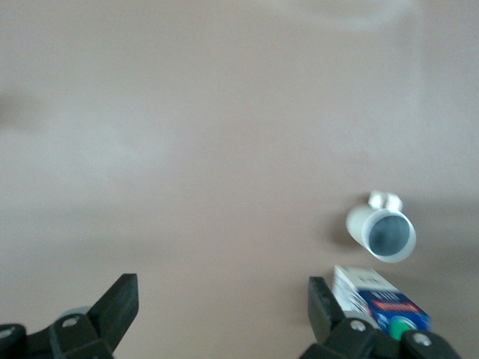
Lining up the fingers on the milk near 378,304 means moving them 210 mm to the right and 138 mm down.
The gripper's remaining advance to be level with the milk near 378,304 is 248 mm.
